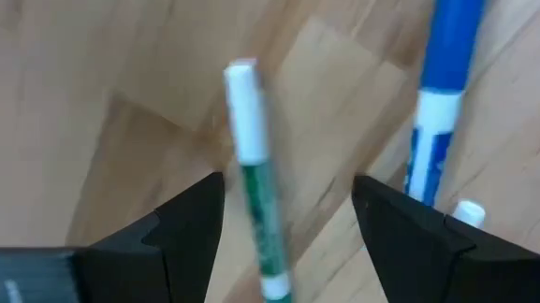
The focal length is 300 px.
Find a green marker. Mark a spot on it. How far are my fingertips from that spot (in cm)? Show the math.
Where the fingertips would meet: at (297, 190), depth ≈ 11.0 cm
Green marker: at (252, 181), depth ≈ 9.5 cm
Forward = object depth − fingertip depth = 9.5 − 11.0 = -1.5 cm
Right of the fingertips ≈ -1.5 cm
Down from the fingertips ≈ -0.5 cm
Distance = √(forward² + right² + down²) = √((-1.5)² + (-1.5)² + (-0.5)²) = 2.2 cm
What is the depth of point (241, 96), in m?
0.085
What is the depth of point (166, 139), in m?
0.097
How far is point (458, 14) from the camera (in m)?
0.071
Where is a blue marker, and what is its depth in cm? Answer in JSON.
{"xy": [443, 88], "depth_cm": 7.7}
